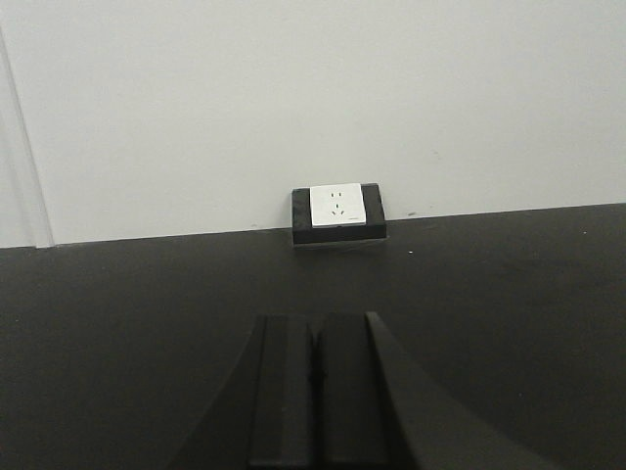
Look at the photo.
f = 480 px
What's the distance between the surface at (451, 352) and the surface at (72, 229)?
[1] 130 cm
[2] 68 cm
[3] 247 cm
[4] 472 cm
=> 2
Measure the straight-line distance from the surface at (521, 37) to the surface at (261, 250).
[1] 14 cm
[2] 52 cm
[3] 101 cm
[4] 27 cm
=> 2
Calculate the distance from the surface at (383, 208) to the surface at (167, 128).
[1] 8 cm
[2] 39 cm
[3] 13 cm
[4] 22 cm
=> 2
Do you think the surface at (451, 352) or the surface at (261, 250) is closer to the camera?
[1] the surface at (261, 250)
[2] the surface at (451, 352)
=> 2
What's the z-distance of the surface at (326, 170) from the camera?
[1] 41 cm
[2] 82 cm
=> 2
Find the distance between the surface at (72, 229) and the camera.
[1] 550 cm
[2] 295 cm
[3] 85 cm
[4] 158 cm
=> 3
Guess how far the surface at (383, 208) is from the lens.
[1] 127 cm
[2] 193 cm
[3] 55 cm
[4] 84 cm
=> 4
Work out how far the surface at (521, 37) is from the camera's viewpoint.
[1] 28 cm
[2] 124 cm
[3] 76 cm
[4] 46 cm
=> 3
